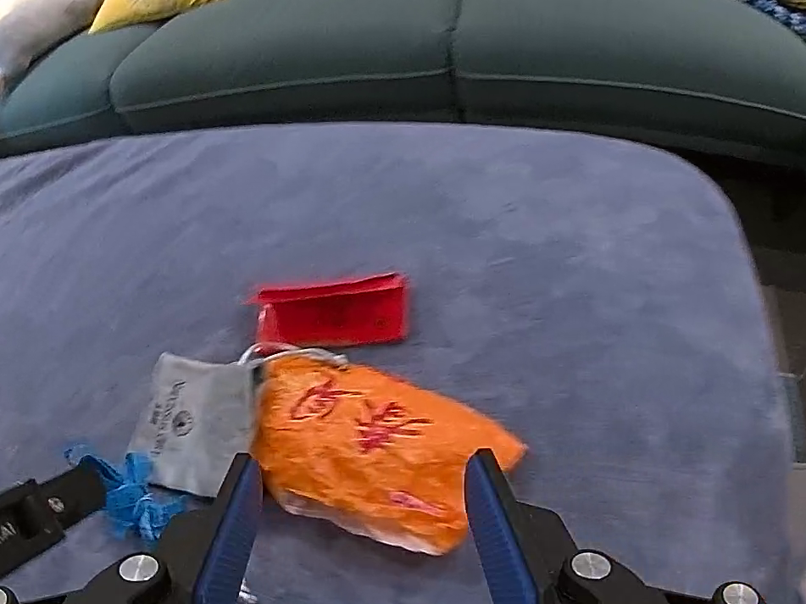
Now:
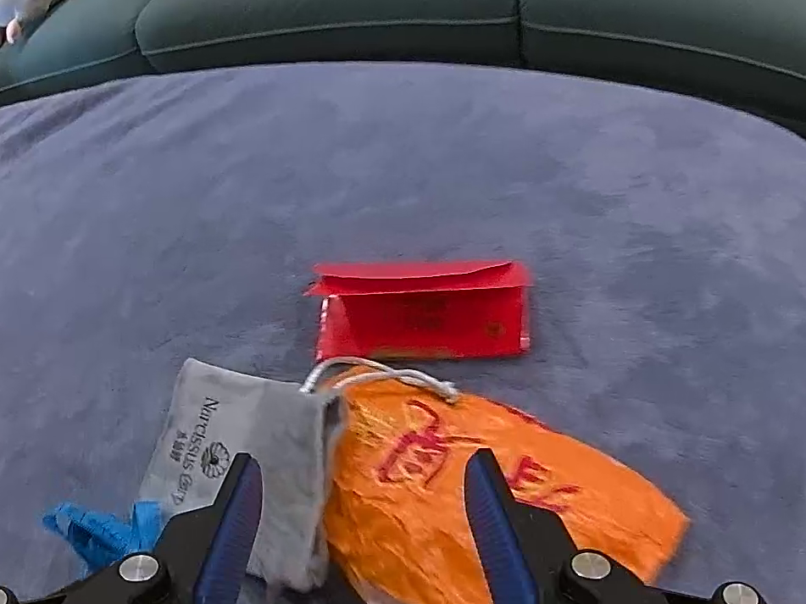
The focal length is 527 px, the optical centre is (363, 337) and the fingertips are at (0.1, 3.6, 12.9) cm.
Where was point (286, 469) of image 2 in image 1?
[227, 415]
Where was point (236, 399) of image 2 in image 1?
[197, 378]
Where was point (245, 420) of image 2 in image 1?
[202, 391]
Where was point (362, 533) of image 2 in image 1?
[278, 454]
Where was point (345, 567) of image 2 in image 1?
[268, 482]
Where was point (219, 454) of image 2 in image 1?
[185, 419]
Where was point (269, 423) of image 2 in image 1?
[217, 389]
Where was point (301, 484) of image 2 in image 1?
[237, 424]
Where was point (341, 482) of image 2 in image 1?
[265, 422]
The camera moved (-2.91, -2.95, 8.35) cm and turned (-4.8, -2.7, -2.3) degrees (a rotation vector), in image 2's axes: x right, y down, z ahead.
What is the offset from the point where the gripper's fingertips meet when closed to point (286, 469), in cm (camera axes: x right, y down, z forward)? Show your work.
In image 1: (227, 415)
Lens distortion: small
Corrected for the turn = (227, 415) rotated by (4.8, 2.7, 2.3) degrees = (252, 365)
Shift in y = 365 - 469 = -104 px
Pixels from centre = 365 - 337 = 28 px
Depth = (focal length × move down - pixels from centre × move ahead) / shift = (527 × (-2.95) - 28 × 8.35) / (-104) = (-1554.65 - 233.8) / (-104) = -1788.45 / (-104) = 17.2 cm
Right of the camera ≈ -2.6 cm
Down from the camera ≈ 4.4 cm
From the fingertips = (right, down, depth) - fingertips = (-2.6, 4.4, 17.2) - (0.1, 3.6, 12.9) = (-2.7, 0.8, 4.3) cm
Would the fingertips close on that exact spot? no
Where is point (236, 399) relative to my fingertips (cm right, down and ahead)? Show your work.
In image 1: (197, 378)
Lens distortion: small
Corrected for the turn = (197, 378) rotated by (4.8, 2.7, 2.3) degrees = (224, 327)
Shift in y = 327 - 399 = -72 px
Pixels from centre = 327 - 337 = -10 px
Depth = (focal length × move down - pixels from centre × move ahead) / shift = (527 × (-2.95) - (-10) × 8.35) / (-72) = (-1554.65 - (-83.5)) / (-72) = -1471.15 / (-72) = 20.4 cm
Right of the camera = (x - centre x) × depth / focal length = (236 - 363) × 20.4 / 527 = -4.9 cm
Down from the camera = (y - centre y) × depth / focal length = (399 - 337) × 20.4 / 527 = 2.4 cm
From the fingertips = (right, down, depth) - fingertips = (-4.9, 2.4, 20.4) - (0.1, 3.6, 12.9) = (-5.0, -1.2, 7.5) cm
Would the fingertips close on that exact spot? no
